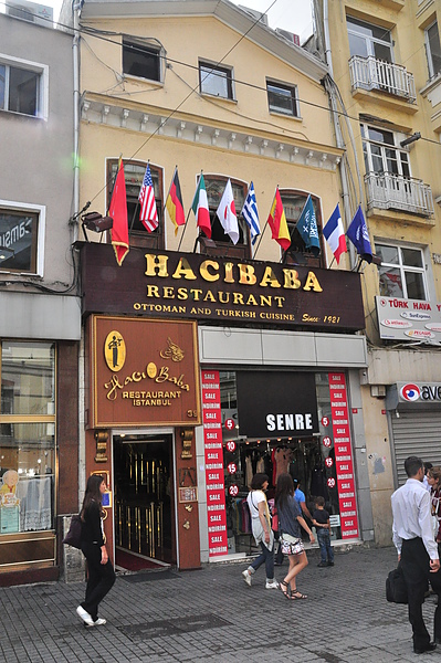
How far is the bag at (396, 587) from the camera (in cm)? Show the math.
Endpoints: (398, 564), (401, 604)
Real size: about 41.2 cm
Size in the image = sqrt((401 - 398)^2 + (604 - 564)^2) = 40 px
Focal length: about 570 px
Depth = focal length * real size / size in the image = 570 * 41.2 / 40 = 587.1 cm
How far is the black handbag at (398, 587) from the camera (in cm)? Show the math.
Endpoints: (398, 564), (401, 604)
Real size: about 41.2 cm
Size in the image = sqrt((401 - 398)^2 + (604 - 564)^2) = 40 px
Depth = focal length * real size / size in the image = 570 * 41.2 / 40 = 587.1 cm
